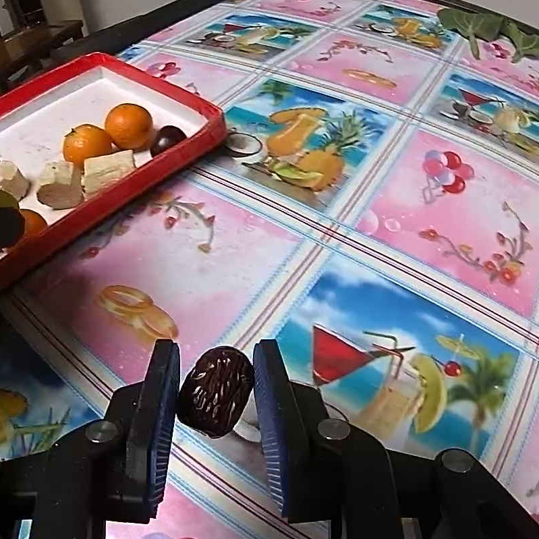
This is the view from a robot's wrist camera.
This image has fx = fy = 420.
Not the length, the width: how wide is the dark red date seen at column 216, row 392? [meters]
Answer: 0.020 m
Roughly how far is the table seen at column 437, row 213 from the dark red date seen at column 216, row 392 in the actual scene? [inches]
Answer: 8.1 in
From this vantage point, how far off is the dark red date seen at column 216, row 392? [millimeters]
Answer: 111 mm
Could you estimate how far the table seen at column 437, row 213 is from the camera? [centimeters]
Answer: 24.2 cm
